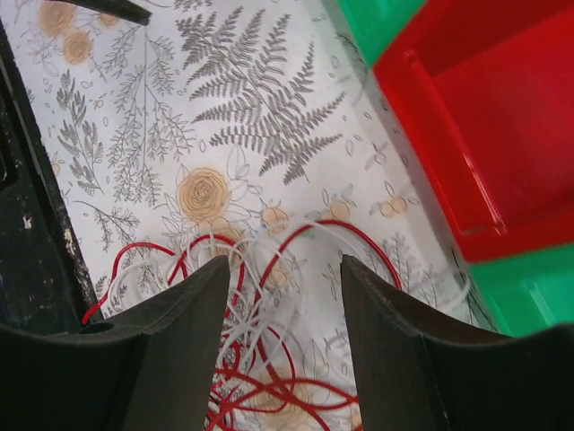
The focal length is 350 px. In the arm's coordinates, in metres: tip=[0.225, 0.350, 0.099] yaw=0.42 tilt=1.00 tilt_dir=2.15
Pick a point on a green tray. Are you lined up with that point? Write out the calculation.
Green tray: at (375, 20)
Going straight down, the gripper lands at: (316, 262)
Error right in the image ≈ 0.041 m
Error up in the image ≈ 0.128 m
Image right, in the arm's axes = (cos(yaw), sin(yaw)) = (cos(0.42), sin(0.42)) = (0.913, 0.408)
Image up, in the arm's axes = (-sin(yaw), cos(yaw)) = (-0.408, 0.913)
Move = error right × image right + error up × image up = 0.041 × (0.913, 0.408) + 0.128 × (-0.408, 0.913) = (-0.015, 0.134) m
New position = tip + move = (0.225, 0.350) + (-0.015, 0.134) = (0.210, 0.484) m
Distance to move = √((-0.015)² + 0.134²) = 0.135 m
Lined up (within 0.02 m)? 0.135 ≥ 0.02, so no
